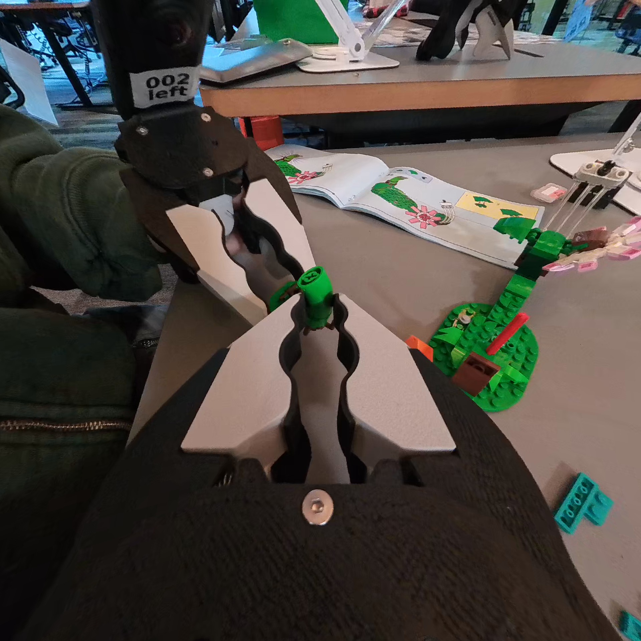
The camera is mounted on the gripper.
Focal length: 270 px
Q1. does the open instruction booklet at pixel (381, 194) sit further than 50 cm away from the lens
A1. no

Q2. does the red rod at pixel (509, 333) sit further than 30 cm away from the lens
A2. no

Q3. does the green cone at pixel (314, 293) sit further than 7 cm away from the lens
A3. yes

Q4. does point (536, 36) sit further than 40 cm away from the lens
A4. yes

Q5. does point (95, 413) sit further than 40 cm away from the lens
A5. no

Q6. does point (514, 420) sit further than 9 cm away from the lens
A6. yes

